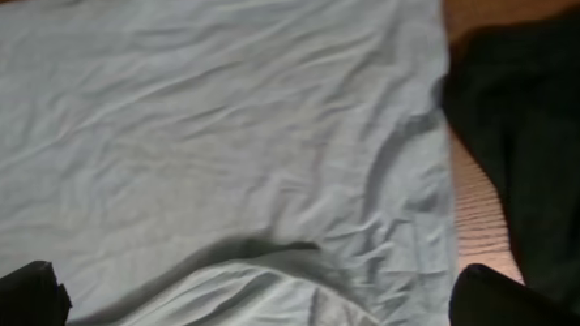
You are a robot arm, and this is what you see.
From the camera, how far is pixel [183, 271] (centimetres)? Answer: about 30.0 cm
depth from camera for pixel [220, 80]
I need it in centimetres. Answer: about 27.7 cm
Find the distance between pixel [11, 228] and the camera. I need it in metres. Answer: about 0.295 m
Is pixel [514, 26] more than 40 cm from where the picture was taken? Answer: no
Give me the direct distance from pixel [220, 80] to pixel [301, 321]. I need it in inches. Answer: about 7.1 in
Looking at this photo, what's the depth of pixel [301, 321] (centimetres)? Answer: about 30.6 cm
